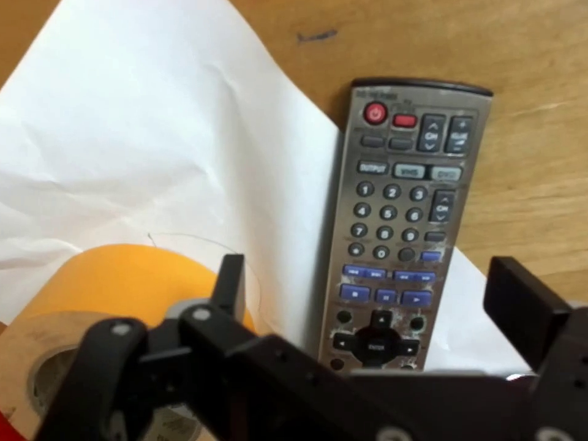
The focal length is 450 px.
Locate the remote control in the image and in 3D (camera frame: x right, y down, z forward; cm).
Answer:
(398, 214), at (4.2, -0.3, 18.3)

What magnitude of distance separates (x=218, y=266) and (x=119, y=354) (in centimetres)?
12.2

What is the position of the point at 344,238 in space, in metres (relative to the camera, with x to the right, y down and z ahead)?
(0.021, 0.008, 0.190)

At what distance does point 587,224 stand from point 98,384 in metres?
0.20

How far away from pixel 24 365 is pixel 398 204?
17.4 cm

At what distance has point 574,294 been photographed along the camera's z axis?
218 millimetres

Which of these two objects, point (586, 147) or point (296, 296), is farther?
point (296, 296)

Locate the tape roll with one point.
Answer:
(122, 278)

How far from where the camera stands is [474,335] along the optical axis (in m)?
0.23

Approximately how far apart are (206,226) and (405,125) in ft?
0.32

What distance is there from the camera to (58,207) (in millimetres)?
203

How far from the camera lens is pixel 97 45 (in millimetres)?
170

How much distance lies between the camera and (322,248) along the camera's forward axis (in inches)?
8.02

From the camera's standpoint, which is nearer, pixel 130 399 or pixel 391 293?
pixel 130 399

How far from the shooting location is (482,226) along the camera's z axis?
204 millimetres

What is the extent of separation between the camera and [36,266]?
22.2 cm

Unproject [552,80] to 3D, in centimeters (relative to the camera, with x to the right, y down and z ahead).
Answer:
(9.6, -5.2, 17.1)

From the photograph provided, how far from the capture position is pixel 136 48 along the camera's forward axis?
170 mm

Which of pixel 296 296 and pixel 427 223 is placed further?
pixel 296 296
